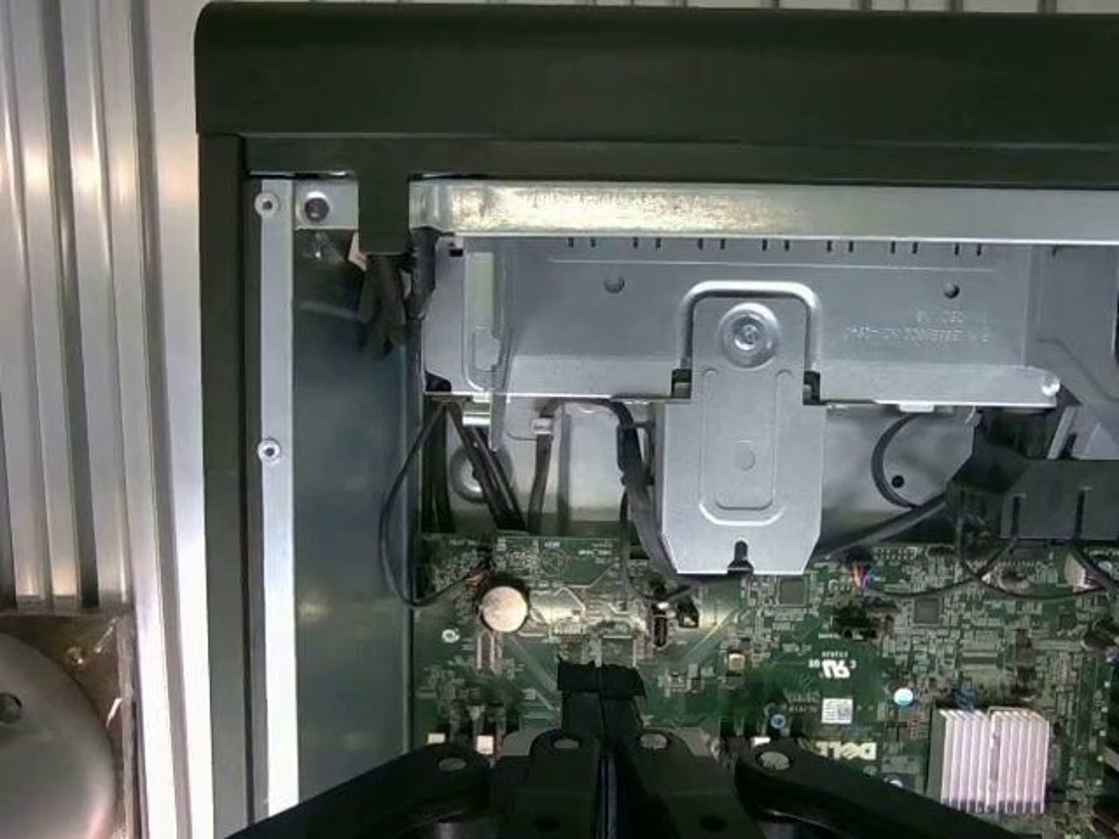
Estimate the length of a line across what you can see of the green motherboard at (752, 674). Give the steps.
Actual span: about 30.3 cm
Opposite edges: (415, 629), (1104, 721)
Span in the image = sqrt((1104 - 415)^2 + (721 - 629)^2) = 695 px
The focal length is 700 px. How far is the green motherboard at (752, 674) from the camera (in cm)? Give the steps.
Depth = focal length * actual span / span in the image = 700 * 30.3 / 695 = 30.5 cm
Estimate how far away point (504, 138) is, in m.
0.14
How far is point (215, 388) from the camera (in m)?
0.14
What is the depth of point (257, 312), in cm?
14.1
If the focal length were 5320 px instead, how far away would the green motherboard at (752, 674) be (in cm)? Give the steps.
Depth = focal length * actual span / span in the image = 5320 * 30.3 / 695 = 231.9 cm
